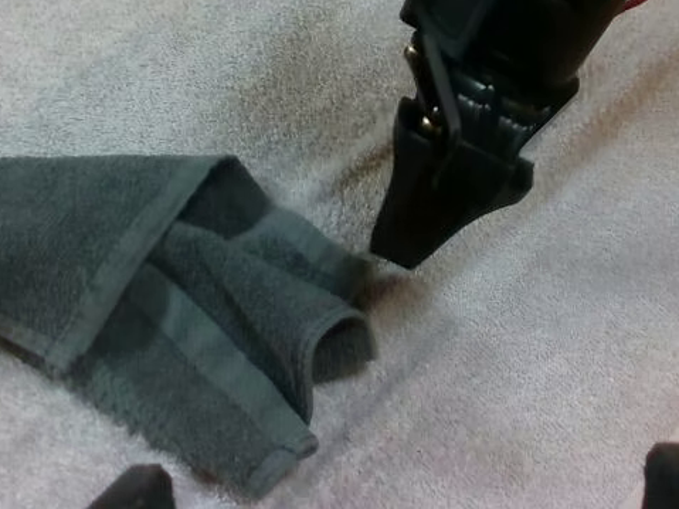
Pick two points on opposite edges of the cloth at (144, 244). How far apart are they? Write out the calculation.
Actual size ~ 10.4 cm
Endpoints: (63, 378), (197, 158)
Size in the image = sqrt((197 - 63)**2 + (378 - 158)**2) = 258 px
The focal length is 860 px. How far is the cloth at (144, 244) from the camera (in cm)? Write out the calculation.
Distance = focal length * actual size / size in the image = 860 * 10.4 / 258 = 34.7 cm
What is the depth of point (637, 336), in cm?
39.7
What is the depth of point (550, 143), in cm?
43.5
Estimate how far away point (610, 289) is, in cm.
40.5
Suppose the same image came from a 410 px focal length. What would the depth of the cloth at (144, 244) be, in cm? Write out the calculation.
Distance = focal length * actual size / size in the image = 410 * 10.4 / 258 = 16.5 cm
